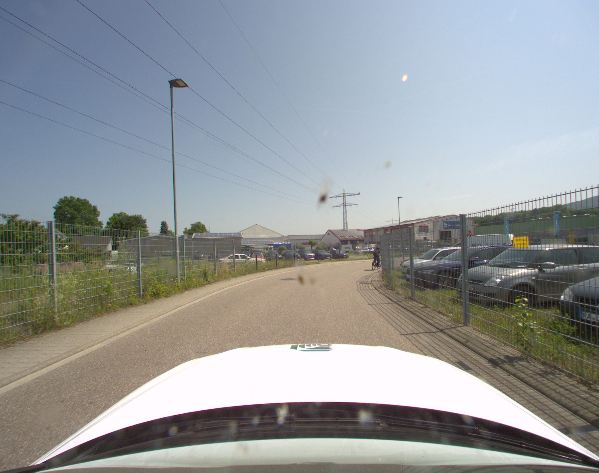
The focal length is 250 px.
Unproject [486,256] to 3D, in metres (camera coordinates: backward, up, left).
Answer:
(-4.08, -0.32, -3.09)

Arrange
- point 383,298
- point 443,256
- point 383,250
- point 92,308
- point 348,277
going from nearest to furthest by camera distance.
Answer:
point 443,256, point 92,308, point 383,298, point 383,250, point 348,277

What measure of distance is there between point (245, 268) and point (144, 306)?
880 centimetres

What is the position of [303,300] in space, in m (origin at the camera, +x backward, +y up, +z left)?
(-7.49, -1.90, -0.13)

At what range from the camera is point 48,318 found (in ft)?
16.4

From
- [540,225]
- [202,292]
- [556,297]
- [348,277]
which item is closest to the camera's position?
[556,297]

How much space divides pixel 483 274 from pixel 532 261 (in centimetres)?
100

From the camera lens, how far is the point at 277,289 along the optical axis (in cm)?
964

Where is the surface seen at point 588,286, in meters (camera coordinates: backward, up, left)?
(-2.58, -0.52, -3.07)

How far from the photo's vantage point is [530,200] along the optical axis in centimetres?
325

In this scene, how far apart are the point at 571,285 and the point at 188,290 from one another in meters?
10.0

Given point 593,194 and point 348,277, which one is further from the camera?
point 348,277

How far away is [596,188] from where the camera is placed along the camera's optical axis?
2.39 metres

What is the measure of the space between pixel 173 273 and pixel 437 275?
9.20 m

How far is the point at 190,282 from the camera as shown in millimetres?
10119

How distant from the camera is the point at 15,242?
12.3 m

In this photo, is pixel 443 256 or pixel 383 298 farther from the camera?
pixel 383 298

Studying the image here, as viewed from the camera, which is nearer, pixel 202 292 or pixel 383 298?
pixel 383 298

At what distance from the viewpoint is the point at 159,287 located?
8272mm

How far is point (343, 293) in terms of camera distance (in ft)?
28.5

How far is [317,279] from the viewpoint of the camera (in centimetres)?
1282

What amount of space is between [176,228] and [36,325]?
511cm

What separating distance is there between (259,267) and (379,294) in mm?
10366
